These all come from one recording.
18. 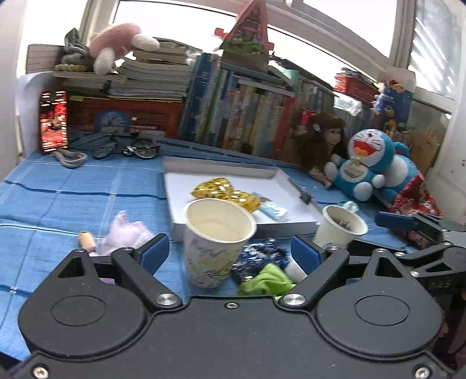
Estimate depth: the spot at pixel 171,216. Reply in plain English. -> 30.4 centimetres.
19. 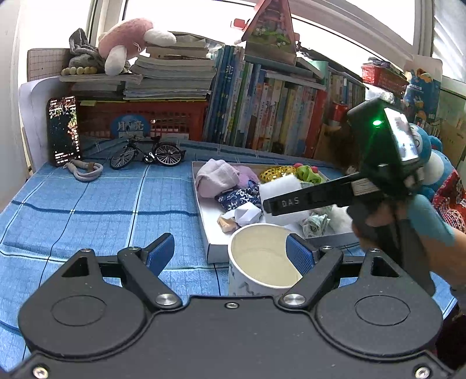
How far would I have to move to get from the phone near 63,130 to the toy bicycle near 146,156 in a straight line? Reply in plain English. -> About 22.4 centimetres apart.
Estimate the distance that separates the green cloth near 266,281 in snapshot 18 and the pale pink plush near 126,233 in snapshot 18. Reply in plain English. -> Just about 16.9 centimetres.
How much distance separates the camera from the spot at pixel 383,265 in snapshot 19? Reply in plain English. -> It's roughly 7.5 centimetres from the lens.
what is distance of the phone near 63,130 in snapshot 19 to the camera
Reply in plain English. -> I'd estimate 38.5 centimetres.
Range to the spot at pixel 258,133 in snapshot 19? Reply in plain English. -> That's 64.1 centimetres.
